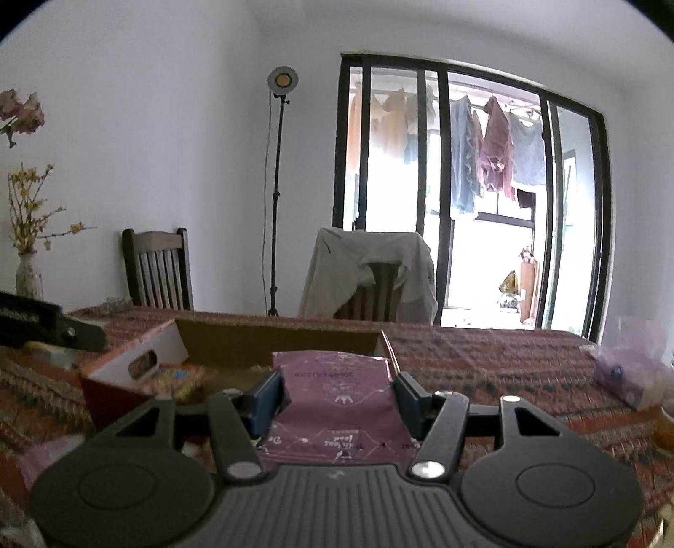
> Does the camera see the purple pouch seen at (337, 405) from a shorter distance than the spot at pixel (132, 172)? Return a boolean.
True
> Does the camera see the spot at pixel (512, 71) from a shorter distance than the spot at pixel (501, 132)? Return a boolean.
True
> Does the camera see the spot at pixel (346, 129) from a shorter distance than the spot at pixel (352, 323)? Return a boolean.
False
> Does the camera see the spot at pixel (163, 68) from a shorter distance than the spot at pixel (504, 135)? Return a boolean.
True
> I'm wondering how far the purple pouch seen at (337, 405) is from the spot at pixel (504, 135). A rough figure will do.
Around 305 cm
